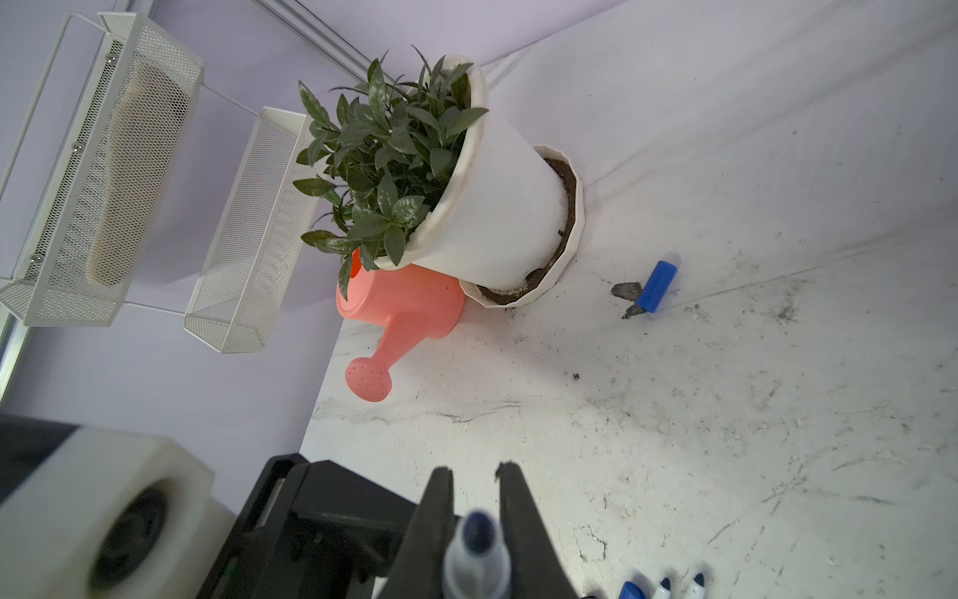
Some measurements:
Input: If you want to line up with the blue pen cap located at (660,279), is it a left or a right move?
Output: right
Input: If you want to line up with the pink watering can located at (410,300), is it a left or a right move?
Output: left
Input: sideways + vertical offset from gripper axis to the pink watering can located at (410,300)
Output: left: 6.8cm, down: 7.6cm
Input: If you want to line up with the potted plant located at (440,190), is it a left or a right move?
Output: left
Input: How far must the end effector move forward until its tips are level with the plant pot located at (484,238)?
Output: 18.6cm
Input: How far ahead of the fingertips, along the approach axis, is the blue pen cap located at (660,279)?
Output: 15.4cm
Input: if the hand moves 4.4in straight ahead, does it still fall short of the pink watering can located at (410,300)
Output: yes
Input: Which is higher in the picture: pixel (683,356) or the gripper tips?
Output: pixel (683,356)
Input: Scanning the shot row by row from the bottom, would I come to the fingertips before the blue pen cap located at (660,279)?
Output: yes
